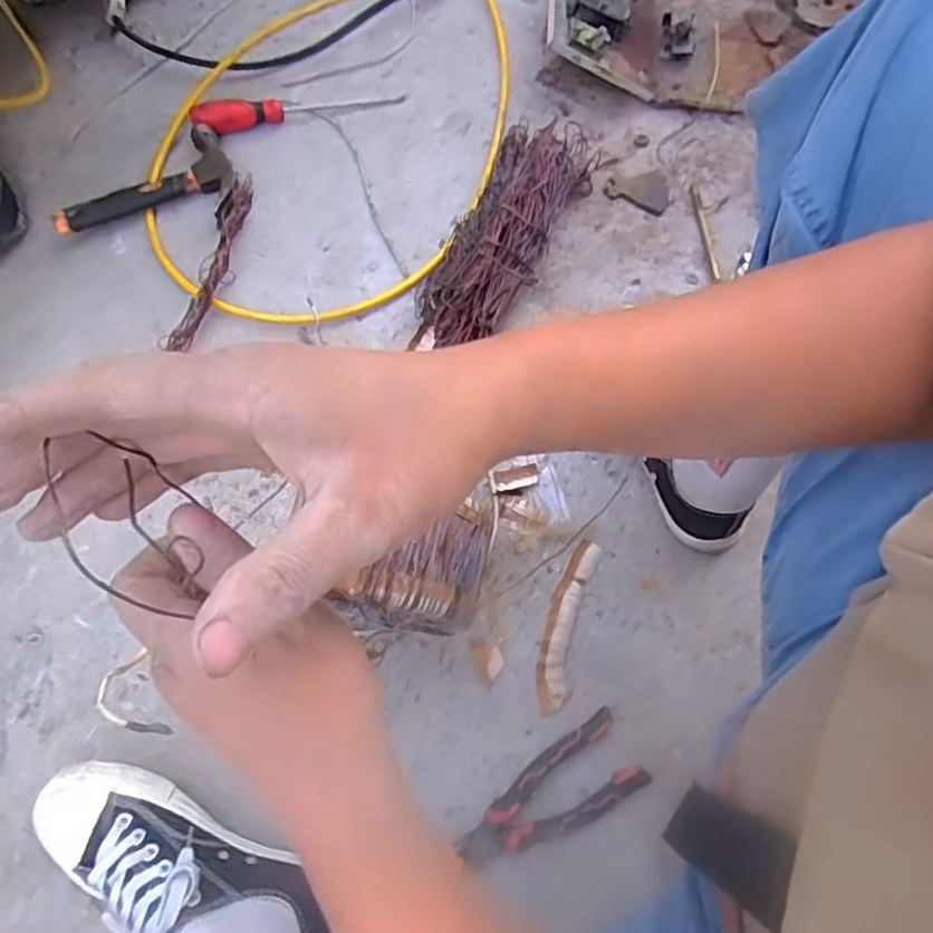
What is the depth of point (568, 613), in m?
0.62
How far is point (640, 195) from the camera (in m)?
0.83
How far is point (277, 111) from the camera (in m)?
0.80
